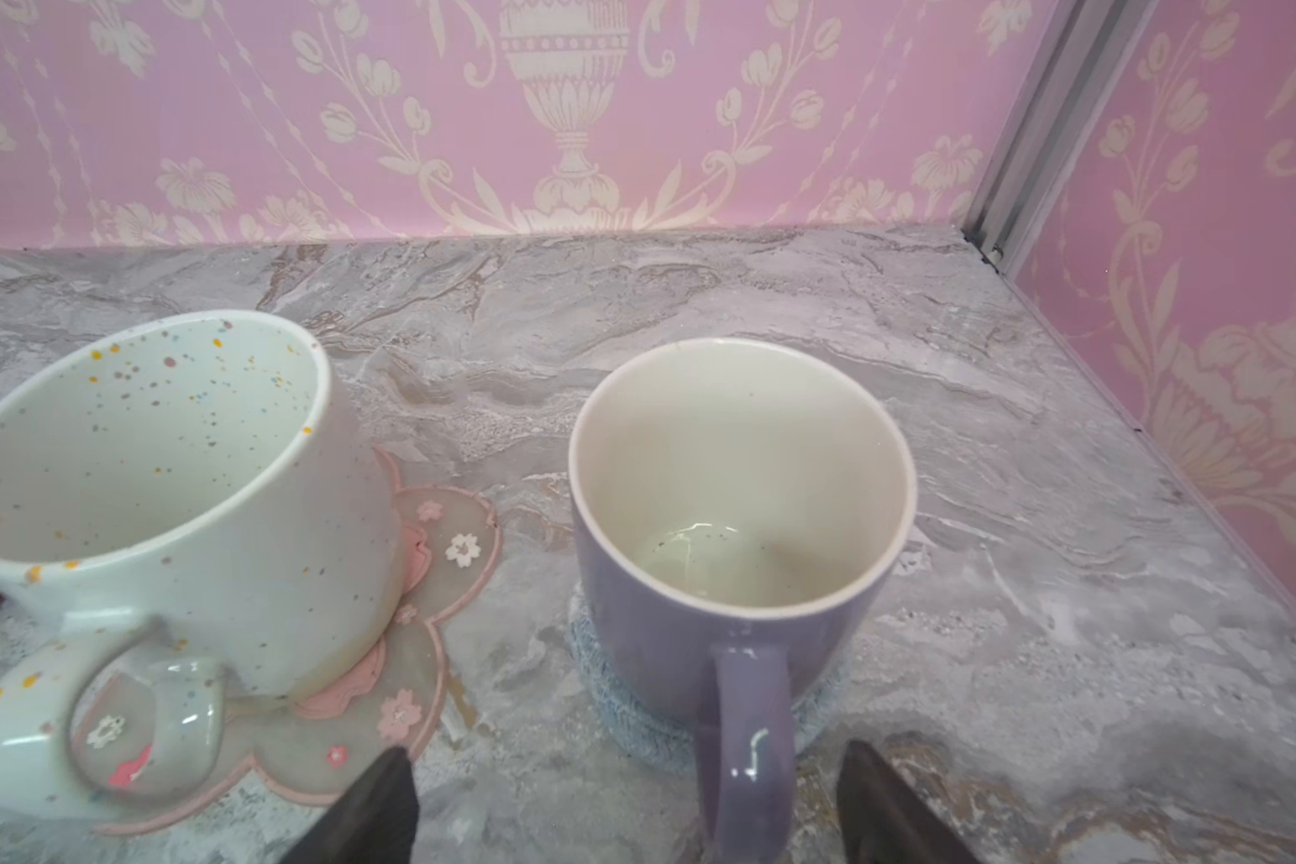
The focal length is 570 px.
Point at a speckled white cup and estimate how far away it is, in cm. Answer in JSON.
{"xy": [166, 494], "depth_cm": 19.7}
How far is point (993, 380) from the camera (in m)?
0.303
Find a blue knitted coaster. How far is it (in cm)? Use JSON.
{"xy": [653, 740], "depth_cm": 18.3}
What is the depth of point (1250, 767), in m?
0.180
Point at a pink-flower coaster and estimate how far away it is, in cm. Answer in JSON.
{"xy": [306, 746], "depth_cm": 18.7}
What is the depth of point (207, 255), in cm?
39.4
